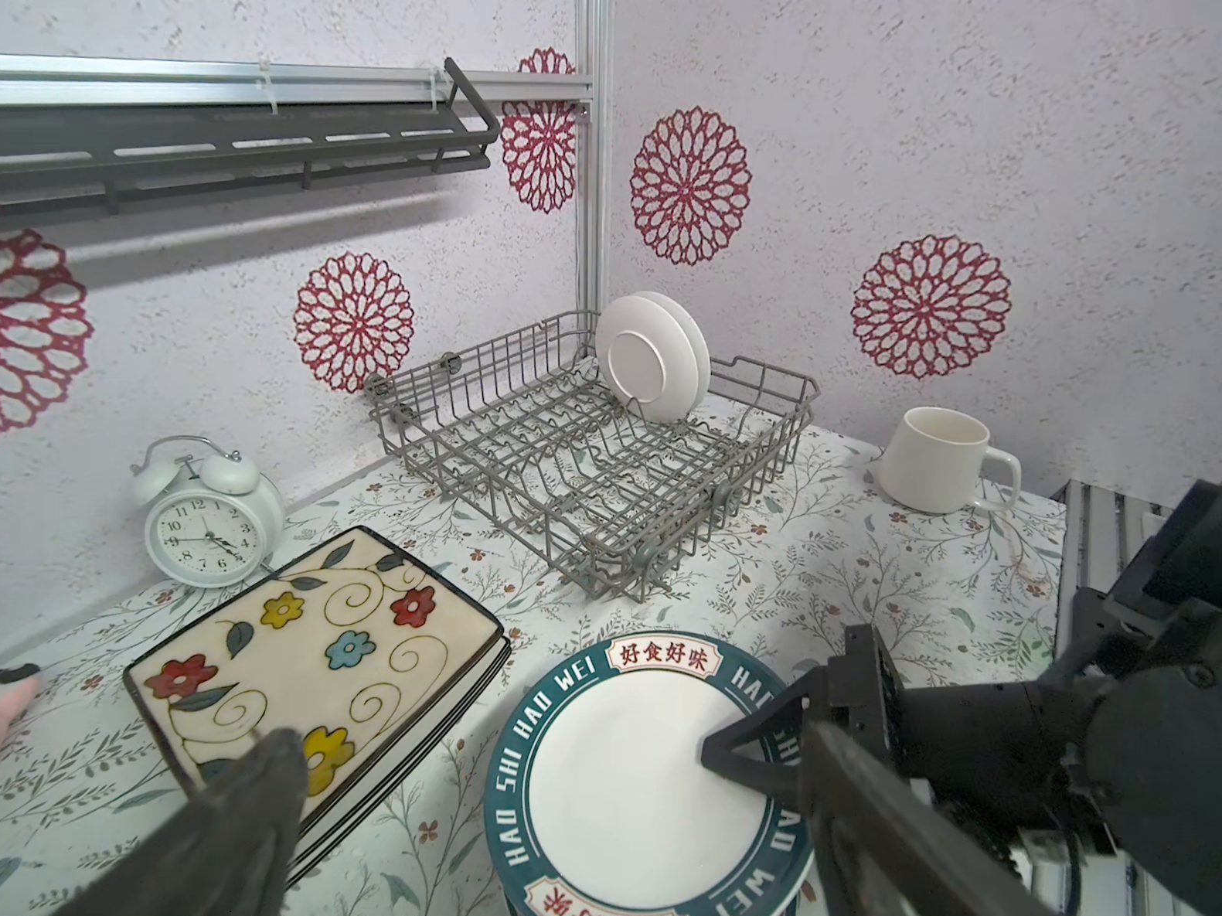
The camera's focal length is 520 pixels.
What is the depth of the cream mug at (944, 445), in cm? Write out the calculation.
Actual size ~ 11.7 cm
Opposite edges: (944, 408), (944, 514)
Size in pixels = 514 - 408 = 106 px
Depth = focal length * actual size / size in pixels = 520 * 11.7 / 106 = 57.4 cm
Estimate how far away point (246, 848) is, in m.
0.07
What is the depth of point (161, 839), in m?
0.06
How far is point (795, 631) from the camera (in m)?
0.47
